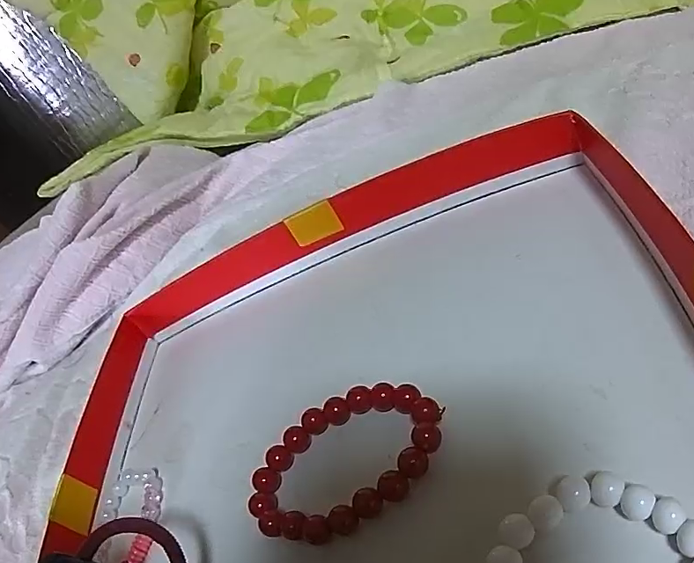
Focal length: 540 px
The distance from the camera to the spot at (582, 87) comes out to 330 millimetres.
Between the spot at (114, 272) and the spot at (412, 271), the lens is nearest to the spot at (412, 271).
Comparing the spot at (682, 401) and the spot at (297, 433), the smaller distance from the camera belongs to the spot at (682, 401).
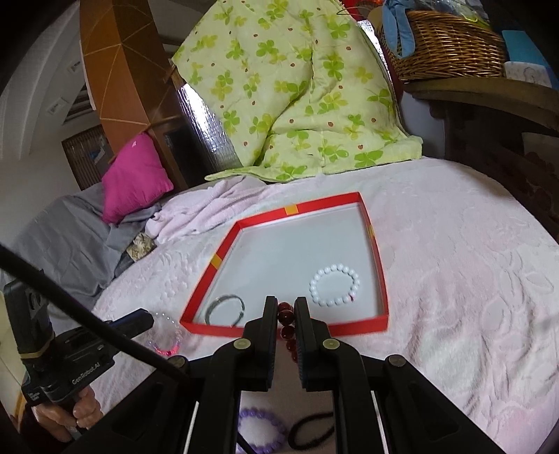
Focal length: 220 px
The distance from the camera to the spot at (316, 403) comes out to 158 millimetres.
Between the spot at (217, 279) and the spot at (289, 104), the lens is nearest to the spot at (217, 279).
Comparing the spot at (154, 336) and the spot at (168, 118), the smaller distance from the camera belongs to the spot at (154, 336).
